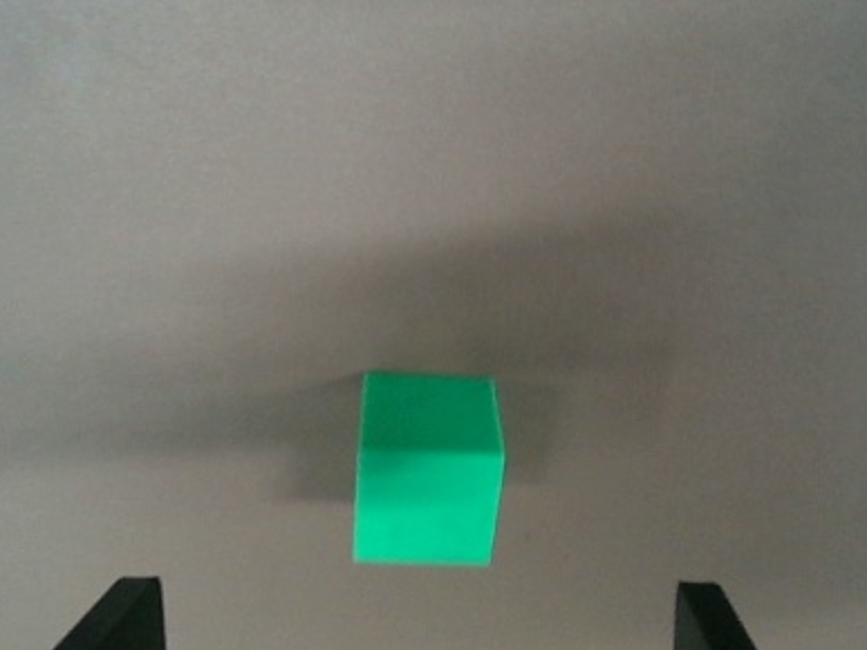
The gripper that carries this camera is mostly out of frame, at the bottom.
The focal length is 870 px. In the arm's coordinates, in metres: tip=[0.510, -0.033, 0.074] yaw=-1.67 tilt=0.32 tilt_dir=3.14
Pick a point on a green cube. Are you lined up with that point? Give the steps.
Green cube: pixel (431, 431)
Where the gripper would land: (422, 555)
Offset right in the picture ≈ 0.003 m
Offset up in the picture ≈ 0.025 m
Picture right, in the arm's axes = (cos(yaw), sin(yaw)) = (cos(-1.67), sin(-1.67)) = (-0.099, -0.995)
Picture up, in the arm's axes = (-sin(yaw), cos(yaw)) = (0.995, -0.099)
Move = offset right × picture right + offset up × picture up = 0.003 × (-0.099, -0.995) + 0.025 × (0.995, -0.099) = (0.025, -0.005) m
Target = tip + move = (0.510, -0.033) + (0.025, -0.005) = (0.535, -0.038) m
Distance to move = √(0.025² + (-0.005)²) = 0.025 m
Lined up (within 0.02 m)? 0.025 ≥ 0.02, so no
